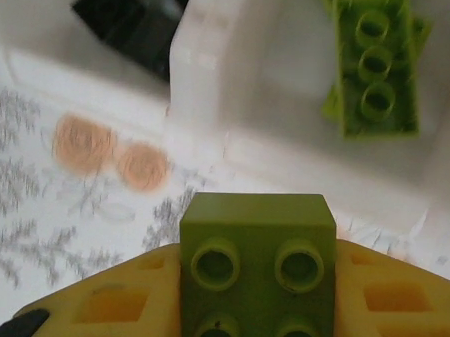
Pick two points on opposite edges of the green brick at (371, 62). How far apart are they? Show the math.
Actual size ≈ 3.2 cm
Opposite edges: (338, 65), (414, 60)
Size in the image = sqrt((414 - 338)^2 + (65 - 60)^2) = 76 px
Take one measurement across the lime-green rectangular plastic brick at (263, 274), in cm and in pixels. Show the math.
Actual size ≈ 3.0 cm
Opposite edges: (181, 274), (334, 274)
Size in the image = 334 - 181 = 153 px
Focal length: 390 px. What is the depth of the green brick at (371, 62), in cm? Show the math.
Distance = focal length * actual size / size in the image = 390 * 3.2 / 76 = 16.4 cm
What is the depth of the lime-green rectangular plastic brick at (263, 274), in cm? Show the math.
Distance = focal length * actual size / size in the image = 390 * 3.0 / 153 = 7.6 cm
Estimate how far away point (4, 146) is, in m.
0.240
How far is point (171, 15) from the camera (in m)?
0.200
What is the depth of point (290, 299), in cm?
6.5
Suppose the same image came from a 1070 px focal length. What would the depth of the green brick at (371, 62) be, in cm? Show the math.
Distance = focal length * actual size / size in the image = 1070 * 3.2 / 76 = 45.1 cm
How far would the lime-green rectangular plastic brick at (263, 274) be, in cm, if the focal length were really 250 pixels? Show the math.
Distance = focal length * actual size / size in the image = 250 * 3.0 / 153 = 4.9 cm
